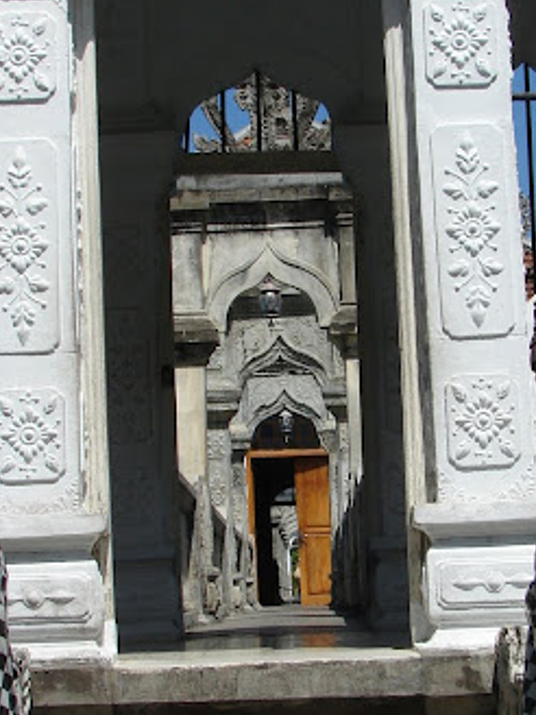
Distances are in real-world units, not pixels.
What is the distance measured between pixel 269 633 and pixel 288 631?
1.03 ft

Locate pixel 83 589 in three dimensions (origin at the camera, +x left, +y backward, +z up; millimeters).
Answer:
(761, -7389, -959)

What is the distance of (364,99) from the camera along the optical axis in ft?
41.1

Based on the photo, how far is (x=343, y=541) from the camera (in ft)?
62.3

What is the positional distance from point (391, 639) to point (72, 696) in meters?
4.05

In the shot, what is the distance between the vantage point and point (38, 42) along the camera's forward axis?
780 centimetres

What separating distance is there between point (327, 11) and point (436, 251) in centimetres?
545

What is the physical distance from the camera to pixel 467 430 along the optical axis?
7512 millimetres

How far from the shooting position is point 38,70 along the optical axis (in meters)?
7.76

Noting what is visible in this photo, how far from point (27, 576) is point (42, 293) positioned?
1.20 m

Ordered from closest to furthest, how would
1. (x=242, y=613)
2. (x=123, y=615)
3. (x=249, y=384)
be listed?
(x=123, y=615) < (x=242, y=613) < (x=249, y=384)

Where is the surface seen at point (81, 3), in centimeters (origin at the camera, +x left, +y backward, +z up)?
(83, -800, 157)

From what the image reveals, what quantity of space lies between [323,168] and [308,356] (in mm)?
11411

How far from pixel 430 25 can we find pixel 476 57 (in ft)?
0.81

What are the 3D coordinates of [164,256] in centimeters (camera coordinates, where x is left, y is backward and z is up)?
(74, -1284, 72)

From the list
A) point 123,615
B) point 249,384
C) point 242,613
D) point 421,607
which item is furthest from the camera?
point 249,384

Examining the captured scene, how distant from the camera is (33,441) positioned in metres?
7.51

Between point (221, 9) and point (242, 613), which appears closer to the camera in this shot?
point (221, 9)

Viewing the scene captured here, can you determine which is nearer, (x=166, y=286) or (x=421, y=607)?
(x=421, y=607)

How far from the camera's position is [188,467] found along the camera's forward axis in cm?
2302

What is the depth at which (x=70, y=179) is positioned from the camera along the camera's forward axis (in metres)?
7.71

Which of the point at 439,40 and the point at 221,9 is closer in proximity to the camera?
the point at 439,40

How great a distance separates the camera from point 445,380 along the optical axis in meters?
7.56
